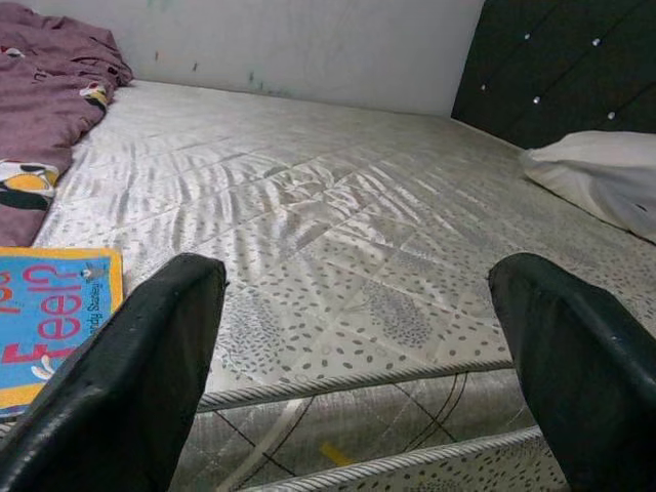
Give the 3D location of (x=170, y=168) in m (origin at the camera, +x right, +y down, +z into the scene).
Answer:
(-0.256, -0.118, 0.674)

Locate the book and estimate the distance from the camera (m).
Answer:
(46, 306), 0.322 m

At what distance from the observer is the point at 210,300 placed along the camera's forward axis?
0.091 m

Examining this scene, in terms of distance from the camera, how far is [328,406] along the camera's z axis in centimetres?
31.4

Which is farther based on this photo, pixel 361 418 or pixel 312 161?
pixel 312 161

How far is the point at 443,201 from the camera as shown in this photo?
755 millimetres

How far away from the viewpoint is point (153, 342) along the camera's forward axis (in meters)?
0.064

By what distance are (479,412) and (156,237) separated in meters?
0.379

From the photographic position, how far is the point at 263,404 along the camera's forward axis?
0.985 ft

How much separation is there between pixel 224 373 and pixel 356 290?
0.175 meters

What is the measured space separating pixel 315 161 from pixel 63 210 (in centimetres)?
46.7

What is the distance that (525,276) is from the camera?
0.087m

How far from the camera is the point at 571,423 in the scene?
73 millimetres

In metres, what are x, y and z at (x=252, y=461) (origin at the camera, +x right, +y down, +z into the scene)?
(-0.054, 0.154, 0.292)

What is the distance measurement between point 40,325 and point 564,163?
3.215 ft

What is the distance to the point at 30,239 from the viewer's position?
16.65 inches

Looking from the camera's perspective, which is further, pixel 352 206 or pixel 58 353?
pixel 352 206

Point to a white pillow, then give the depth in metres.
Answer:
(595,174), 0.862 metres

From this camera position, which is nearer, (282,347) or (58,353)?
(58,353)
